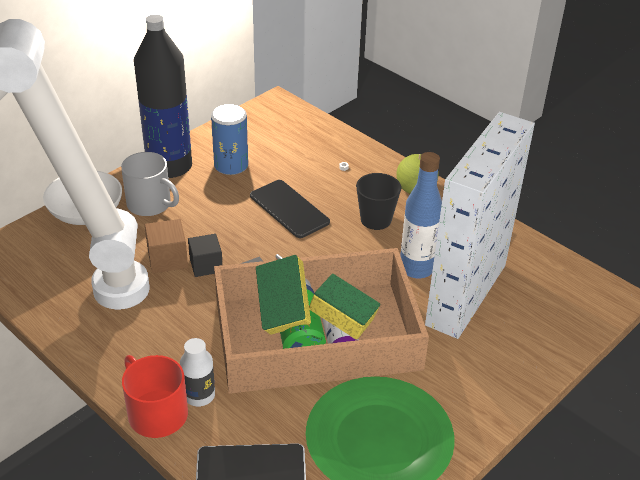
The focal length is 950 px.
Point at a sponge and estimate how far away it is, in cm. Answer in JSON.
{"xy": [282, 294], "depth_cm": 143.4}
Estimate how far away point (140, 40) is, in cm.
182.6
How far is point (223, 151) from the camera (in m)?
1.773
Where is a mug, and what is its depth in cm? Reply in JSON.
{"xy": [154, 386], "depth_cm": 140.0}
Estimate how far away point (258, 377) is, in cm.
139.9
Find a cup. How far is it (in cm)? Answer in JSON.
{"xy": [377, 190], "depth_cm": 171.7}
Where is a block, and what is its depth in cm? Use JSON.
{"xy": [204, 254], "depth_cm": 157.0}
